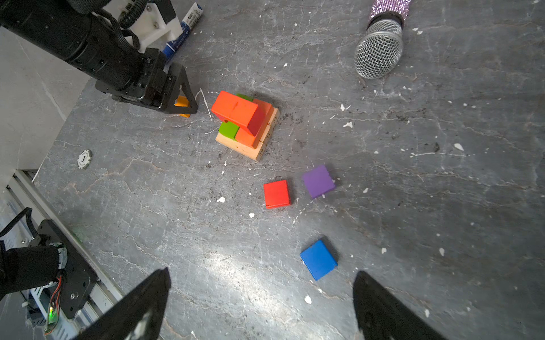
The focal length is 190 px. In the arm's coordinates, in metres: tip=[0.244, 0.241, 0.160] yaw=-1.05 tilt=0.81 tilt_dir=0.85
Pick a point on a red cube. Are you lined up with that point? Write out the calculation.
Red cube: pixel (276, 194)
Spot straight below the gripper: (298, 249)
Offset right in the picture ≈ -0.022 m
Offset up in the picture ≈ 0.061 m
Picture right, in the arm's axes = (cos(yaw), sin(yaw)) = (cos(-1.05), sin(-1.05)) = (0.498, -0.867)
Picture up, in the arm's axes = (-sin(yaw), cos(yaw)) = (0.867, 0.498)
Move = offset right × picture right + offset up × picture up = -0.022 × (0.498, -0.867) + 0.061 × (0.867, 0.498) = (0.042, 0.049) m
New position = tip + move = (0.244, 0.241) + (0.042, 0.049) = (0.286, 0.290) m
Distance to move = √(0.042² + 0.049²) = 0.065 m
Lined up (within 0.02 m)? 0.065 ≥ 0.02, so no
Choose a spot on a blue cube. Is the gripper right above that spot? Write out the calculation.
Blue cube: pixel (319, 259)
Spot straight below the gripper: (298, 249)
Offset right in the picture ≈ 0.024 m
Offset up in the picture ≈ -0.008 m
Picture right, in the arm's axes = (cos(yaw), sin(yaw)) = (cos(-1.05), sin(-1.05)) = (0.498, -0.867)
Picture up, in the arm's axes = (-sin(yaw), cos(yaw)) = (0.867, 0.498)
Move = offset right × picture right + offset up × picture up = 0.024 × (0.498, -0.867) + (-0.008) × (0.867, 0.498) = (0.005, -0.025) m
New position = tip + move = (0.244, 0.241) + (0.005, -0.025) = (0.249, 0.216) m
Distance to move = √(0.005² + (-0.025)²) = 0.025 m
Lined up (within 0.02 m)? 0.025 ≥ 0.02, so no
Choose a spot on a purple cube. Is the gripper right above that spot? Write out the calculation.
Purple cube: pixel (319, 180)
Spot straight below the gripper: (298, 249)
Offset right in the picture ≈ 0.032 m
Offset up in the picture ≈ 0.073 m
Picture right, in the arm's axes = (cos(yaw), sin(yaw)) = (cos(-1.05), sin(-1.05)) = (0.498, -0.867)
Picture up, in the arm's axes = (-sin(yaw), cos(yaw)) = (0.867, 0.498)
Move = offset right × picture right + offset up × picture up = 0.032 × (0.498, -0.867) + 0.073 × (0.867, 0.498) = (0.079, 0.009) m
New position = tip + move = (0.244, 0.241) + (0.079, 0.009) = (0.323, 0.250) m
Distance to move = √(0.079² + 0.009²) = 0.080 m
Lined up (within 0.02 m)? 0.080 ≥ 0.02, so no
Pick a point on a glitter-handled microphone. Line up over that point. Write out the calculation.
Glitter-handled microphone: pixel (379, 53)
Spot straight below the gripper: (298, 249)
Offset right in the picture ≈ 0.108 m
Offset up in the picture ≈ 0.196 m
Picture right, in the arm's axes = (cos(yaw), sin(yaw)) = (cos(-1.05), sin(-1.05)) = (0.498, -0.867)
Picture up, in the arm's axes = (-sin(yaw), cos(yaw)) = (0.867, 0.498)
Move = offset right × picture right + offset up × picture up = 0.108 × (0.498, -0.867) + 0.196 × (0.867, 0.498) = (0.224, 0.004) m
New position = tip + move = (0.244, 0.241) + (0.224, 0.004) = (0.468, 0.245) m
Distance to move = √(0.224² + 0.004²) = 0.224 m
Lined up before moving (within 0.02 m)? 0.224 ≥ 0.02, so no
